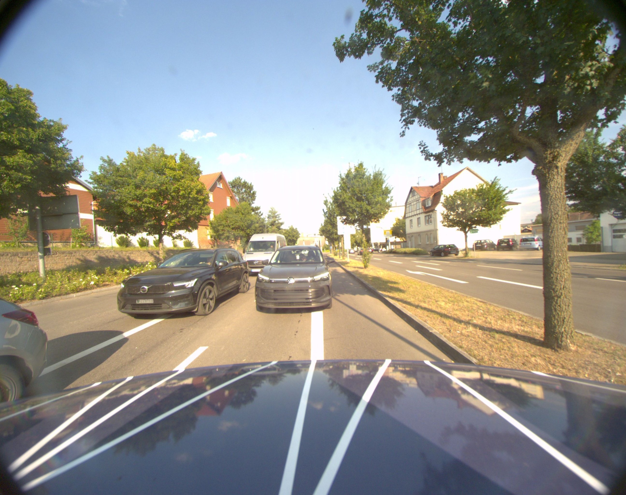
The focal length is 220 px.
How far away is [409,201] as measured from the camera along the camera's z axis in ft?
136

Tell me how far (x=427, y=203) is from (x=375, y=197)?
29.0 m

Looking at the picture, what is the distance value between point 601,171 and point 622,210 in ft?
8.12

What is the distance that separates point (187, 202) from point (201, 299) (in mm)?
12540

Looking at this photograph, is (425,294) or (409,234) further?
(409,234)

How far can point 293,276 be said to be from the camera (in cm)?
505

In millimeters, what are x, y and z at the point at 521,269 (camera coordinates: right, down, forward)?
(11897, 1140, 12624)

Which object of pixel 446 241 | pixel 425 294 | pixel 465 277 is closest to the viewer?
pixel 425 294

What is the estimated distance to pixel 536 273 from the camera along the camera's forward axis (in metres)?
11.2

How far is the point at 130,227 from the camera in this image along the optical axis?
13566 mm

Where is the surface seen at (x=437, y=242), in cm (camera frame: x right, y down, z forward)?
(1847, -118, 3299)

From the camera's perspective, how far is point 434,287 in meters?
8.39

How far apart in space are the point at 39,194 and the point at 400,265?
20243mm

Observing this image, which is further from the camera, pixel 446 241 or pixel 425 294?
pixel 446 241

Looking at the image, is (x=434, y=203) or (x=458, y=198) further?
(x=434, y=203)

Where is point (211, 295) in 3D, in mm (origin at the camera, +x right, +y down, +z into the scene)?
(-2590, 1141, 5545)

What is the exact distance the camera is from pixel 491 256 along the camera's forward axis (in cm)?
2240

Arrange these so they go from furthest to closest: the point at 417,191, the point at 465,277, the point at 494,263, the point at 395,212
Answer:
1. the point at 395,212
2. the point at 417,191
3. the point at 494,263
4. the point at 465,277

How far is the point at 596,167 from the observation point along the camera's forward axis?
10897mm

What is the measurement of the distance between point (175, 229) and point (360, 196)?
1508 centimetres

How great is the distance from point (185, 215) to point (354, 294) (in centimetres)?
1474

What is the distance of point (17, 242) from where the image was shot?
52.0 ft

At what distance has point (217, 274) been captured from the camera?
19.8 ft
